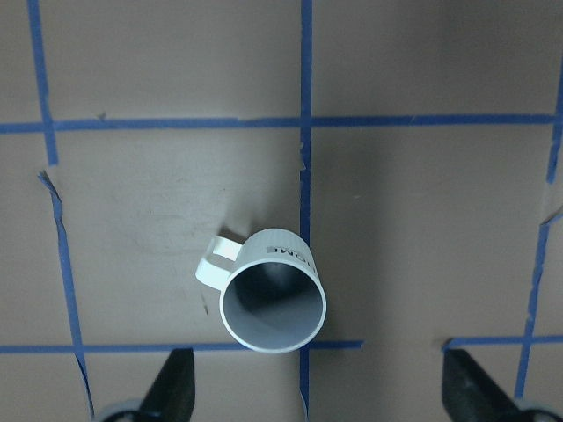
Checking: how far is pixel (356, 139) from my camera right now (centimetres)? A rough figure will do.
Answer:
38 cm
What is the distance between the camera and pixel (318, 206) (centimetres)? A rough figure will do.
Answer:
40 cm
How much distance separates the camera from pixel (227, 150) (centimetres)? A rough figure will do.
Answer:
38 cm
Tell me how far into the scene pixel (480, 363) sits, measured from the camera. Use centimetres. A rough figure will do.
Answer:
45 cm
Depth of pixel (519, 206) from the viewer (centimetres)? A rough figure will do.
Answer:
40 cm
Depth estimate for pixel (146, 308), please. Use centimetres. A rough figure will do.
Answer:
42 cm
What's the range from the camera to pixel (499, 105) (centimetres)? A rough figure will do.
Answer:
38 cm
